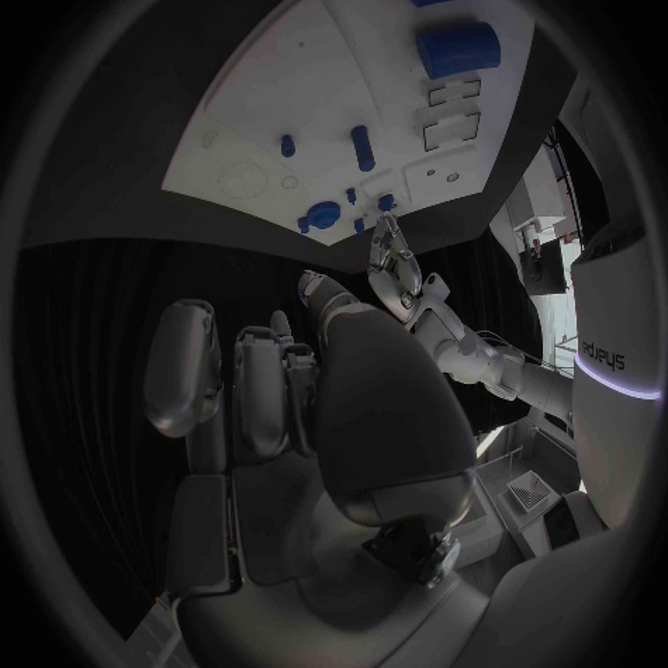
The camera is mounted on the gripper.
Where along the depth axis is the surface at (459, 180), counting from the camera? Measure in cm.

approx. 24.6cm

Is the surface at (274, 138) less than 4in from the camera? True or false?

false

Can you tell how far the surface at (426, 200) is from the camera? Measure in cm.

approx. 31.9cm

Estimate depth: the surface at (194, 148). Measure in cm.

approx. 12.0cm

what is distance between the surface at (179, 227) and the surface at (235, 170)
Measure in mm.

approx. 143mm

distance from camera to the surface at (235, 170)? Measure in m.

approx. 0.173m

